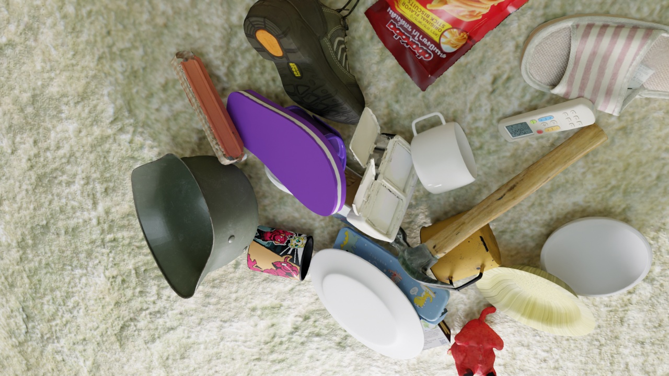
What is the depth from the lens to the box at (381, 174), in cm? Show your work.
Edge pixels: (370, 108), (365, 234)
Real size parallel to the image plane: about 17.4 cm
Size in pixels = sqrt((370 - 365)^2 + (234 - 108)^2) = 126 px
Focal length: about 480 px
Depth = focal length * real size / size in pixels = 480 * 17.4 / 126 = 66.3 cm
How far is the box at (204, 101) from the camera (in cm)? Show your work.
Edge pixels: (180, 51), (236, 162)
Real size parallel to the image plane: about 19.0 cm
Size in pixels = sqrt((236 - 180)^2 + (162 - 51)^2) = 124 px
Depth = focal length * real size / size in pixels = 480 * 19.0 / 124 = 73.5 cm
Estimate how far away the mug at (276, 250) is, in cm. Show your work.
Edge pixels: (249, 246), (311, 259)
Real size parallel to the image plane: about 11.6 cm
Size in pixels = sqrt((311 - 249)^2 + (259 - 246)^2) = 63 px
Depth = focal length * real size / size in pixels = 480 * 11.6 / 63 = 88.4 cm
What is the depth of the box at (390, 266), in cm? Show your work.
Edge pixels: (336, 239), (446, 312)
Real size parallel to the image plane: about 21.9 cm
Size in pixels = sqrt((446 - 336)^2 + (312 - 239)^2) = 132 px
Depth = focal length * real size / size in pixels = 480 * 21.9 / 132 = 79.6 cm
